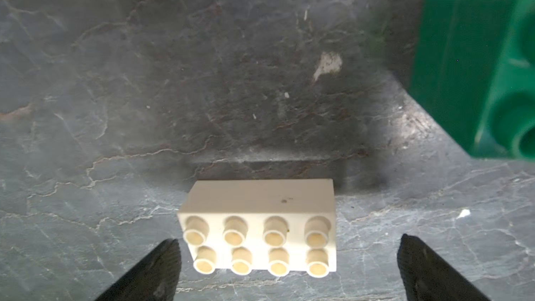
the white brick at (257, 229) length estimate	6.0cm
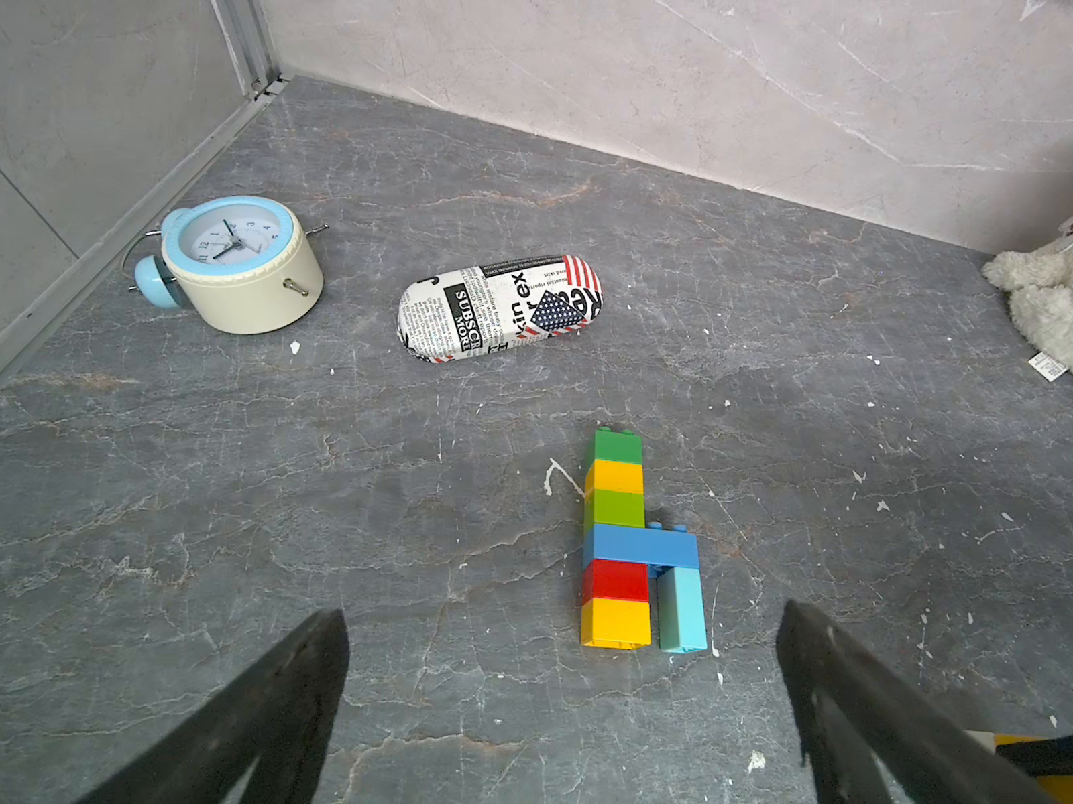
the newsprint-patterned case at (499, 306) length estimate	16.0cm
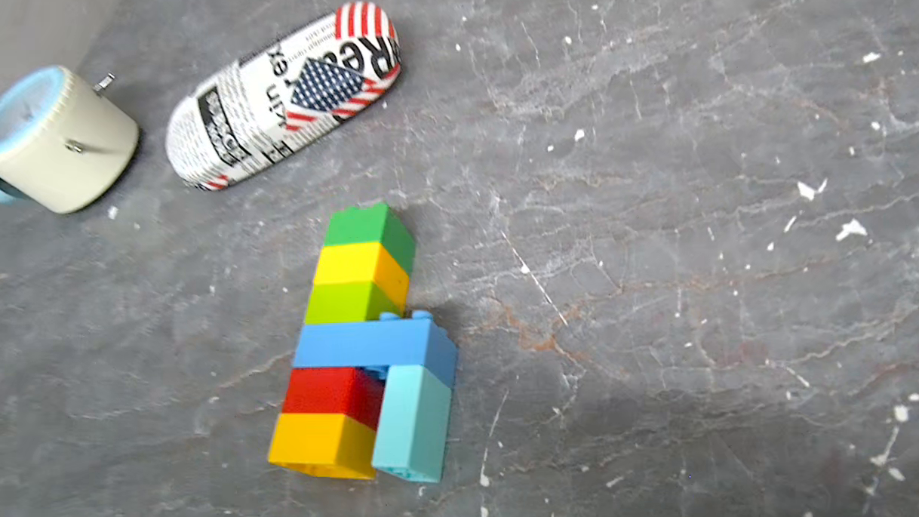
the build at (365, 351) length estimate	11.4cm
